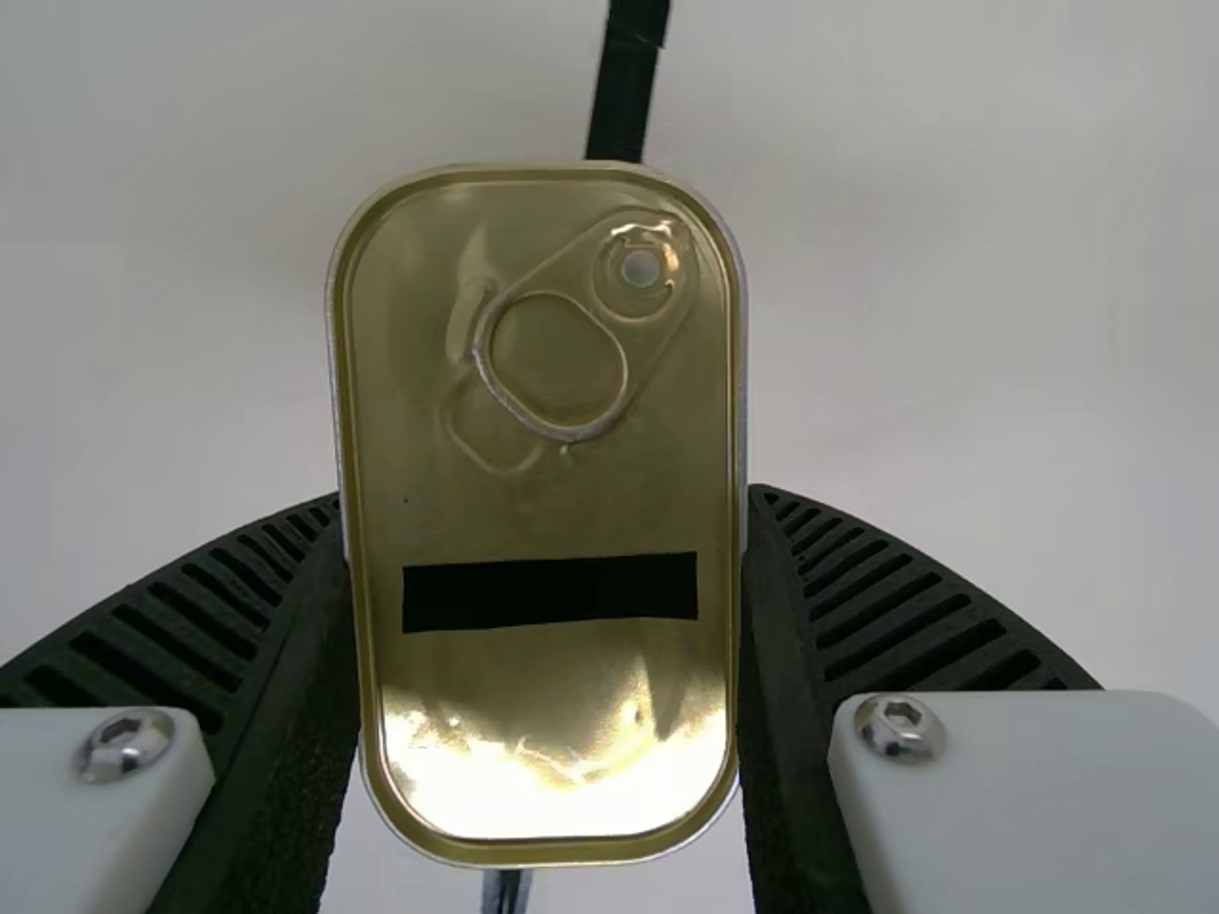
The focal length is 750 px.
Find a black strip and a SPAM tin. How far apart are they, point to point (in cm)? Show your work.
Black strip: at (549, 593), depth ≈ 10.4 cm
SPAM tin: at (549, 496), depth ≈ 10.3 cm
Gap across the image ≈ 1.4 cm
Depth gap = 10.4 − 10.3 = 0.1 cm
Total distance = √(gap across the image² + depth gap²) = √(1.4² + 0.1²) = 1.4 cm
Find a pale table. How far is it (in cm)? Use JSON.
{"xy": [953, 286], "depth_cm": 25.2}
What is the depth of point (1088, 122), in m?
0.253
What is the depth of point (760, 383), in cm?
24.8
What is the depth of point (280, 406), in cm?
23.4
